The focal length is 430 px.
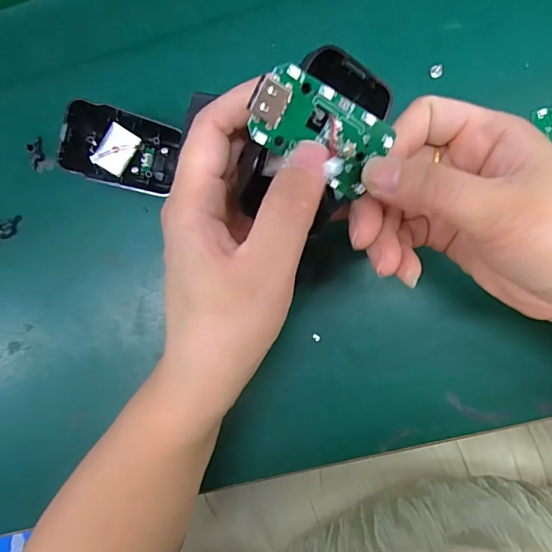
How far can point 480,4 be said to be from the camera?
265 millimetres

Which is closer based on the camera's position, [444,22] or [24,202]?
[444,22]

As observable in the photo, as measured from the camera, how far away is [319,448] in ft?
0.908

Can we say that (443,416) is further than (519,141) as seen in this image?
Yes

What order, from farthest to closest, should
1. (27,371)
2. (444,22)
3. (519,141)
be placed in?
(27,371) → (444,22) → (519,141)

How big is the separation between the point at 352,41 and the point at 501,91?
0.095 metres

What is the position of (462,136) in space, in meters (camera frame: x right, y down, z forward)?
(0.079, -0.059, 0.181)

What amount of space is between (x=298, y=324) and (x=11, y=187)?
216mm

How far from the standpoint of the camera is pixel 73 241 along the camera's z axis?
29.8 cm

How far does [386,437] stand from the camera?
0.272 meters

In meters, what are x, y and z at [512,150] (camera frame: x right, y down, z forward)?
(0.094, -0.050, 0.170)

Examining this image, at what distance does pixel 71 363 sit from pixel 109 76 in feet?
0.633

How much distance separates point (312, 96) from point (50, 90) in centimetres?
22.0

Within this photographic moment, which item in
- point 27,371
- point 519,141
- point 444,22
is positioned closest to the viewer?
point 519,141

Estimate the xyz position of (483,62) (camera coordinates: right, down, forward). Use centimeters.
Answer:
(12.7, -13.1, 26.3)

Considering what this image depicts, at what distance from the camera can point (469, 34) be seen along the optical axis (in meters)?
0.264

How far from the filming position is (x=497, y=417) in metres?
0.266

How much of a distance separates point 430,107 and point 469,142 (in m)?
0.023

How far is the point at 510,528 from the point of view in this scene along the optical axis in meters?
0.179

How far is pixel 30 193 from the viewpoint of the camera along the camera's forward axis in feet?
0.958

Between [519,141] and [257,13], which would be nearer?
[519,141]

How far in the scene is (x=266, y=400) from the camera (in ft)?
0.897
